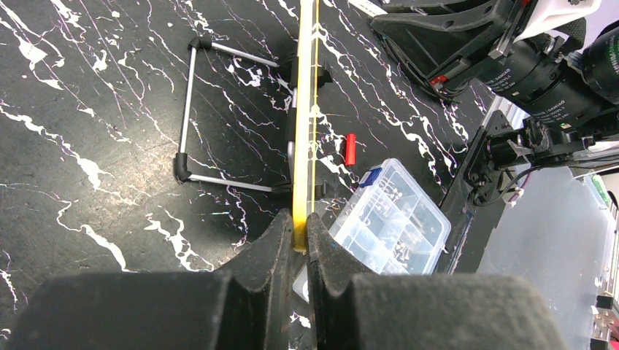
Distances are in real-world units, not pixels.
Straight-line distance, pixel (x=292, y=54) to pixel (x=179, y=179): 20.8 cm.
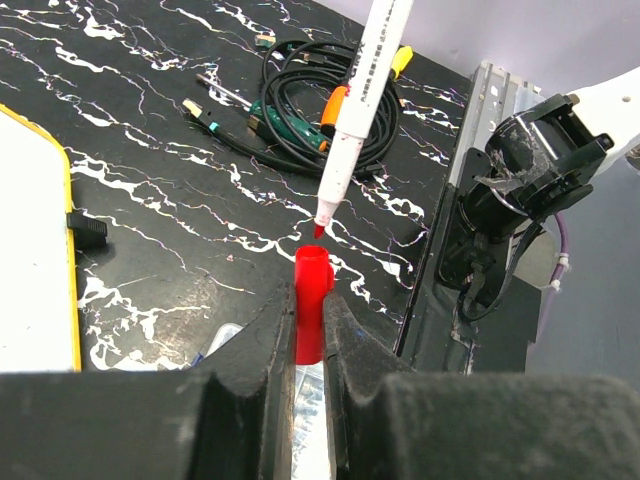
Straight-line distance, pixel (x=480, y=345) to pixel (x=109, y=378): 40.7 cm.
